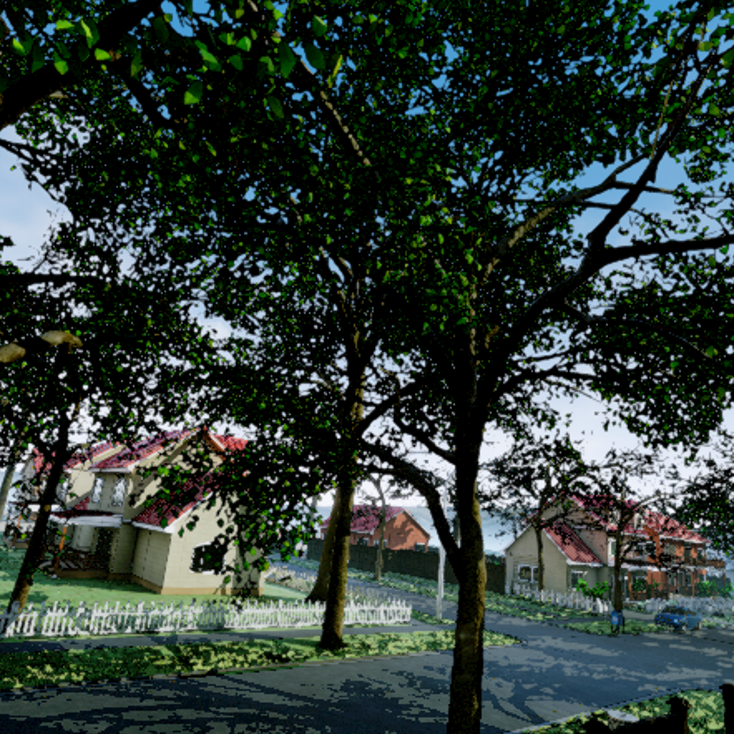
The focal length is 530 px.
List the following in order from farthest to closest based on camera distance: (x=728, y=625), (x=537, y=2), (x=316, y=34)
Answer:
(x=728, y=625) > (x=537, y=2) > (x=316, y=34)

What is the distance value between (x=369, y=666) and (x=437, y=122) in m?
17.2

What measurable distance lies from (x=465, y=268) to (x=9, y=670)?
1568 centimetres

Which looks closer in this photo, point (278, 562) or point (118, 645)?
point (118, 645)

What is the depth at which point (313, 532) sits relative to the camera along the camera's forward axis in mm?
10198

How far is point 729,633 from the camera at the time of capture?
125ft

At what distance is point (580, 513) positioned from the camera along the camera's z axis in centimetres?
5061

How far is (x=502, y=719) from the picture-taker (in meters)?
14.3

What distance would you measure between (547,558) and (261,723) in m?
39.9

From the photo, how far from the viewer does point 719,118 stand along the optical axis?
15.6 m

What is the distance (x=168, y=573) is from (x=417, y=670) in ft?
47.3

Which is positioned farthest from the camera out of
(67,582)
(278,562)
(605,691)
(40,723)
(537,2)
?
(278,562)

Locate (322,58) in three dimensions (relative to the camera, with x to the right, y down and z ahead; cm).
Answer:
(-23, -151, 268)

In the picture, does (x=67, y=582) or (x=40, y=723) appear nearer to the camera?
(x=40, y=723)

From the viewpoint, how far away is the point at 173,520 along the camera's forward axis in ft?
88.0

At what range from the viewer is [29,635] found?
16070 mm

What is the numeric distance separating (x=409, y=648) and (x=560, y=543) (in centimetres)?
2903

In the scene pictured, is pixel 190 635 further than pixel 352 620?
No

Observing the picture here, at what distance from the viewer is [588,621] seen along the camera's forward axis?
35167 millimetres

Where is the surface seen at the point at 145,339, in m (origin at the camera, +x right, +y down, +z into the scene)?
(-5.11, -0.60, 11.93)

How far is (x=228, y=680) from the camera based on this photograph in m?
14.8

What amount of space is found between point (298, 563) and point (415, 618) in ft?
91.2

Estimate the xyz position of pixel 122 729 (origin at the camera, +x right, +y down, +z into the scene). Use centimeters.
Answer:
(-523, 775, 1071)
